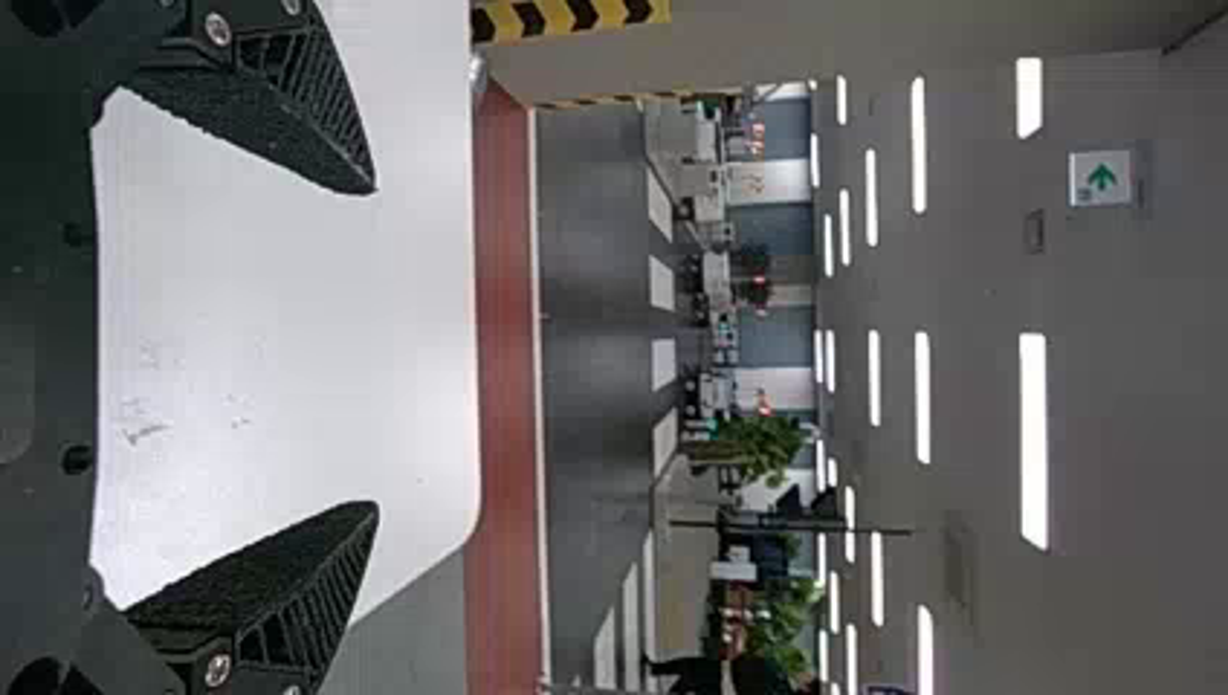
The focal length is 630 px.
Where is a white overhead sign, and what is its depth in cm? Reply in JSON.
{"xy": [1102, 169], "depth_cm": 263.7}
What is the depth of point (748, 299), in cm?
1176.1
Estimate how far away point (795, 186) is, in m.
11.250
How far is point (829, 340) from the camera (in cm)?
1113.7
